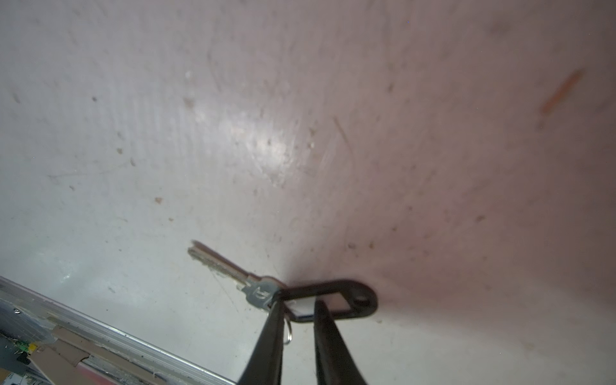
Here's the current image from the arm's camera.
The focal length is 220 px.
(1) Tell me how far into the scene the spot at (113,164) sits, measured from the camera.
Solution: 8.1 cm.
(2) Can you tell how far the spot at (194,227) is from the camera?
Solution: 9.0 cm.
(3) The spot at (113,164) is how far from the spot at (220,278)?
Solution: 6.5 cm.
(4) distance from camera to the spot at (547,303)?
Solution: 6.6 cm.
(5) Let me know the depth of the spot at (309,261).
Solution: 8.4 cm.
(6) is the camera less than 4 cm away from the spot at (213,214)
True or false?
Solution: False.
